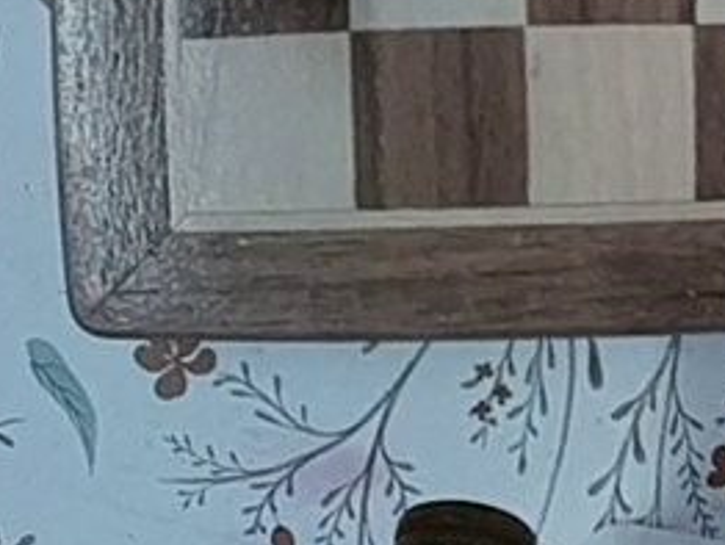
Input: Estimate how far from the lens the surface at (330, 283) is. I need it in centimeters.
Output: It's about 16.5 cm away.
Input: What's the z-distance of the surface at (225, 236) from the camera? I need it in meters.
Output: Looks like 0.165 m.
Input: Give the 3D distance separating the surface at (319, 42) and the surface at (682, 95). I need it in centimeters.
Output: Roughly 6.3 cm in a straight line.
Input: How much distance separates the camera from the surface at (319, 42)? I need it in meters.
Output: About 0.157 m from the camera.
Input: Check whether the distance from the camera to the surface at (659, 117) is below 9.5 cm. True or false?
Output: False
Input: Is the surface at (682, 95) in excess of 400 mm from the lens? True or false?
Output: False
